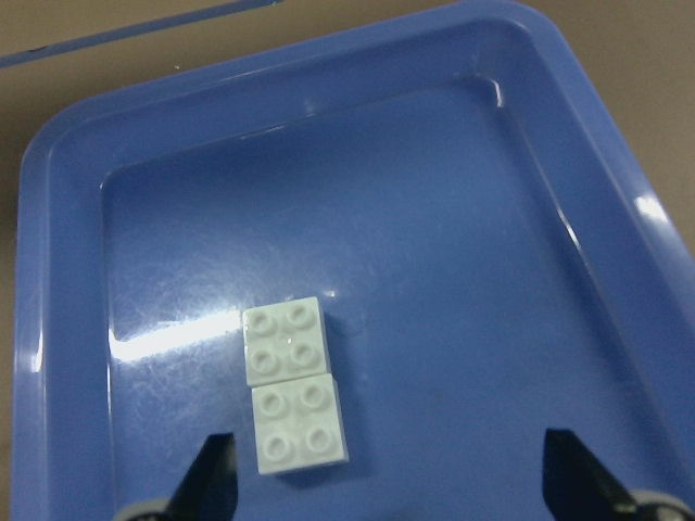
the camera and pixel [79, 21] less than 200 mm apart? nope
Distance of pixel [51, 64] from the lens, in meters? 0.311 m
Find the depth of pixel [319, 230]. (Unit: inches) 9.6 in
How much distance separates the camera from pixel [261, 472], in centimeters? 18.6 cm
